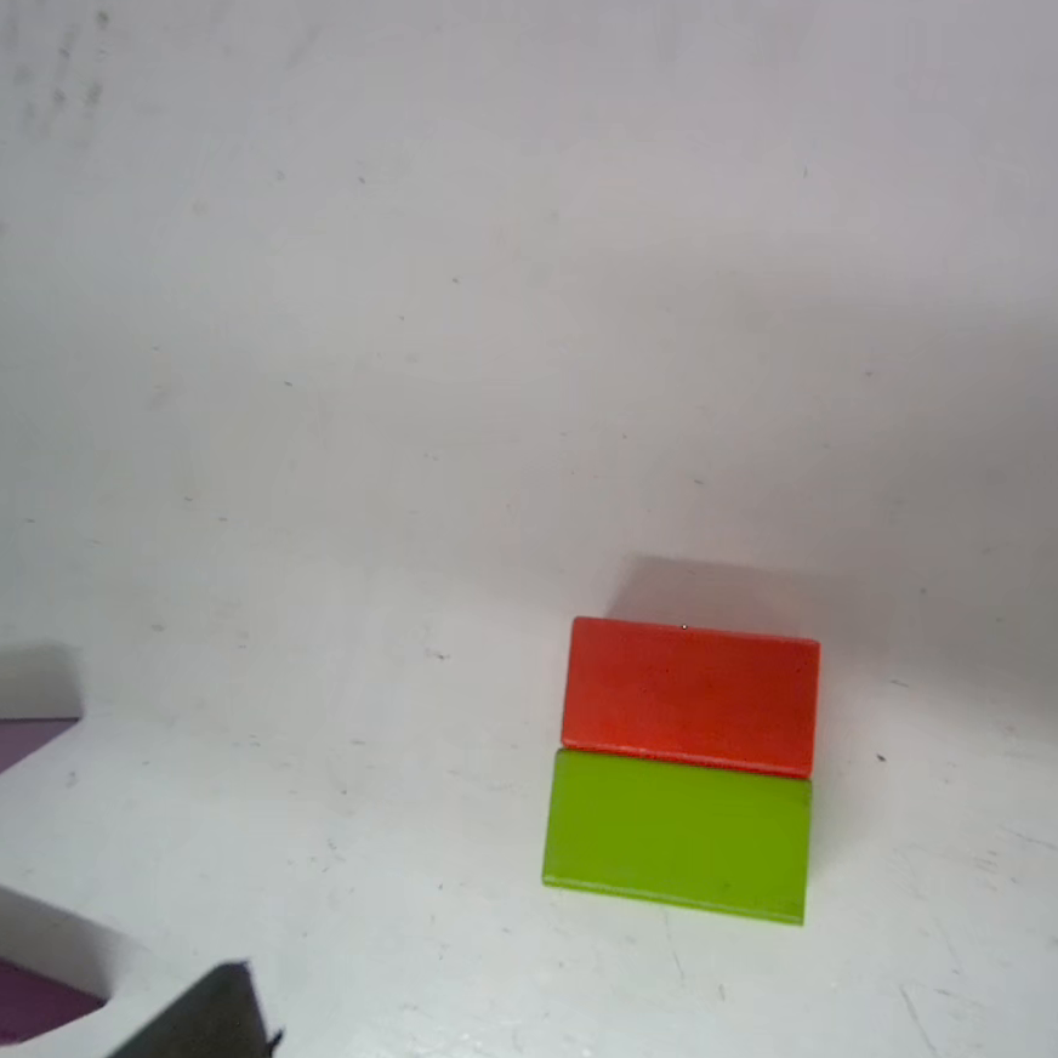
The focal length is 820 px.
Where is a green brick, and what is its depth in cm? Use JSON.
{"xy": [657, 832], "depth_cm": 18.8}
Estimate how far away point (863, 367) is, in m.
0.228
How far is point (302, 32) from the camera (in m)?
0.276
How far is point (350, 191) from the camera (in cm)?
26.3
